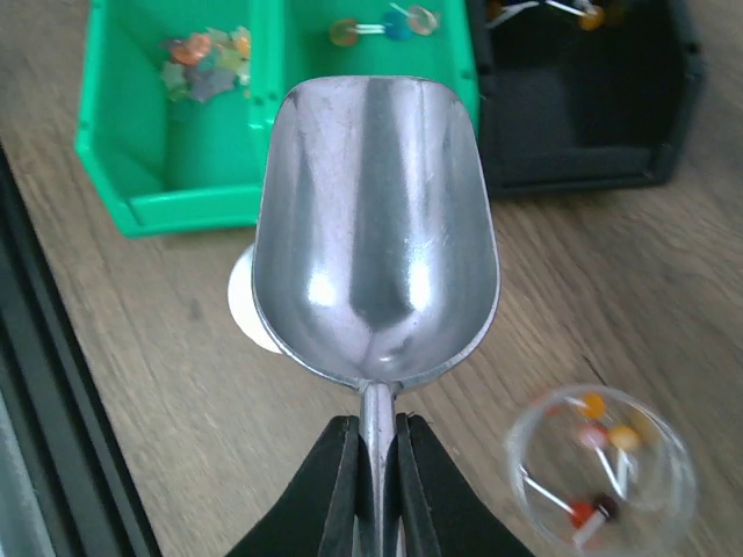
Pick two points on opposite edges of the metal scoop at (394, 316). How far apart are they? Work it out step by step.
Actual size ≈ 5.2 cm
Edge pixels: (260, 316), (492, 316)
Size in pixels = 492 − 260 = 232 px
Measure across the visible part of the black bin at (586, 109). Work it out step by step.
Actual size ≈ 11.9 cm
Edge pixels: (481, 98), (702, 82)
Size in pixels = √((702 − 481)² + (98 − 82)²) = 222 px
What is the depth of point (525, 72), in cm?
33.4
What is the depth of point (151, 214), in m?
0.30
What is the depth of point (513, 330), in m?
0.30
